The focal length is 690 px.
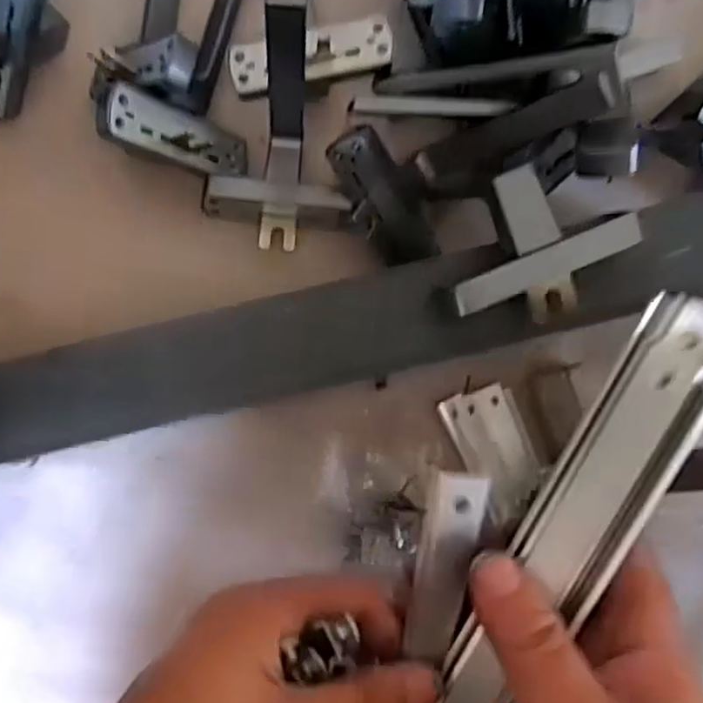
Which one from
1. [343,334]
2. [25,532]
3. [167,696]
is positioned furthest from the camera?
[25,532]

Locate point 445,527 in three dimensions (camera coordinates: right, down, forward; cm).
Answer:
(3.0, 5.9, 23.1)

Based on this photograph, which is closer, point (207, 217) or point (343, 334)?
point (343, 334)

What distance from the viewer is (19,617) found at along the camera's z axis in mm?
430

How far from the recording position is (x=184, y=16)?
474mm

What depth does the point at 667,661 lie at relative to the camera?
21.2cm

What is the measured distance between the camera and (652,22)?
0.489 meters

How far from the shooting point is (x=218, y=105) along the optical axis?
466mm

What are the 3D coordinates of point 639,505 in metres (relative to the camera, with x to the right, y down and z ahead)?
(0.090, 0.049, 0.224)

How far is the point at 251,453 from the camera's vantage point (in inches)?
18.30

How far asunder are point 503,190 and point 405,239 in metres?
0.112

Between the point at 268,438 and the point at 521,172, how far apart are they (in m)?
0.233

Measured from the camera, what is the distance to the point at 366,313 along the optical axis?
368 mm

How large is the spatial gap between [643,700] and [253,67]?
1.230 ft

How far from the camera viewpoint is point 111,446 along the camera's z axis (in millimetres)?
451

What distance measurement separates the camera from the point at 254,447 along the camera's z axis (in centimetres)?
46.5

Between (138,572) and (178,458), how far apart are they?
3.16 inches

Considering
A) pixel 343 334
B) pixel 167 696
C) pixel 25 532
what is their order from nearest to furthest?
pixel 167 696 → pixel 343 334 → pixel 25 532

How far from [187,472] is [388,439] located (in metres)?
0.138

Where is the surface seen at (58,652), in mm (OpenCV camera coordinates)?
(-191, 196, 428)

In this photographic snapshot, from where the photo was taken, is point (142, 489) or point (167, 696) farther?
point (142, 489)

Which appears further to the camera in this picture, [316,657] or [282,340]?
[282,340]

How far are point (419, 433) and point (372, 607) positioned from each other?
9.08 inches
